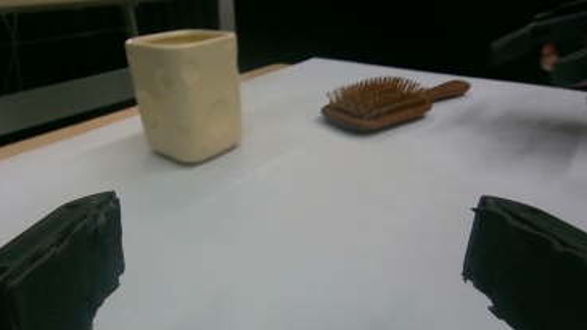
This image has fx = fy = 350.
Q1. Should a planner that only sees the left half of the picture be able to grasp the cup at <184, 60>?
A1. yes

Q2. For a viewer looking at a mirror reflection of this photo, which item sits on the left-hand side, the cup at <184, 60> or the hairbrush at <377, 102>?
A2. the hairbrush

